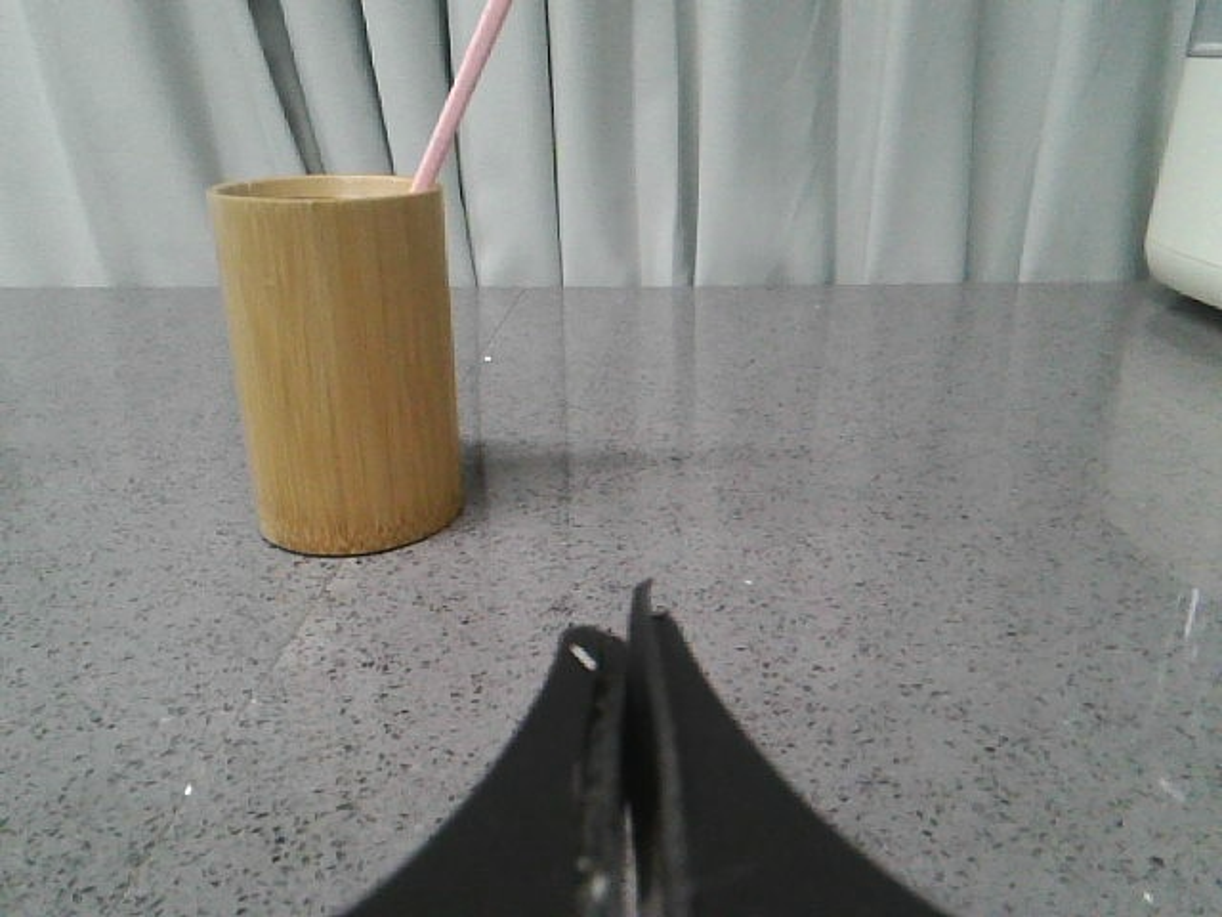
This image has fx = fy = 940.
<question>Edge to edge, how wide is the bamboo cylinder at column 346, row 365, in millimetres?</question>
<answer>76 millimetres</answer>
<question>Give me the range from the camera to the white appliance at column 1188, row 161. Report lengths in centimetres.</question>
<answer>60.0 centimetres</answer>
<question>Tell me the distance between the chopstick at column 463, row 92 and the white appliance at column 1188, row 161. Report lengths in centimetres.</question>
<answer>50.2 centimetres</answer>
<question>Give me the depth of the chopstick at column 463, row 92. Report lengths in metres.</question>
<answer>0.329 metres</answer>
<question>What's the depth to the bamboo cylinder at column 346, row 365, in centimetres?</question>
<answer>32.4 centimetres</answer>
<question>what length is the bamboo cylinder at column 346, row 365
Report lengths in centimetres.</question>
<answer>14.9 centimetres</answer>
